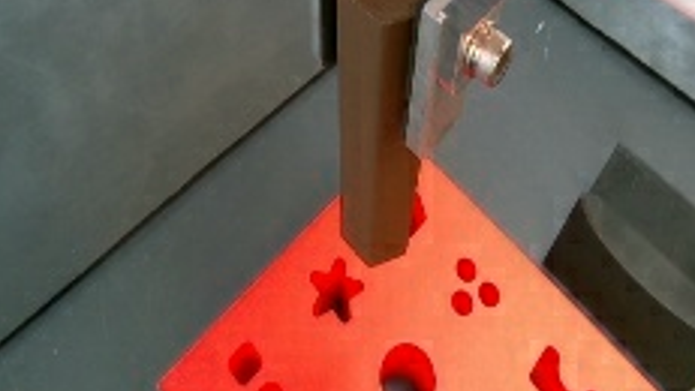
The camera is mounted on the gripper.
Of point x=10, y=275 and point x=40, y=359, point x=40, y=359 is lower.
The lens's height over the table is 349 mm.
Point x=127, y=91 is 64 mm above the table.
